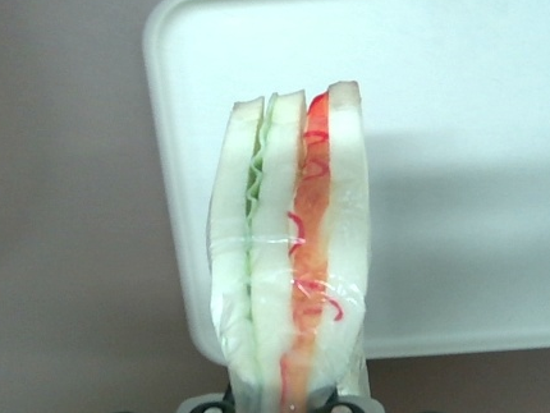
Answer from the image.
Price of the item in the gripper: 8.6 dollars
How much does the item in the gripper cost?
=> 8.6 dollars
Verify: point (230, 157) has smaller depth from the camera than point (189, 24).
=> Yes
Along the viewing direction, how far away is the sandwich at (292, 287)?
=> The sandwich at (292, 287) has a depth from the camera of 134 mm.
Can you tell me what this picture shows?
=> A gripper is holding a plastic-wrapped sandwich, with red, orange and green filling between white layers, above a white tray on a grey-brown surface.
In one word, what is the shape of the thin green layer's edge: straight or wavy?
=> Wavy
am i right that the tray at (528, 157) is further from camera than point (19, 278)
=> No
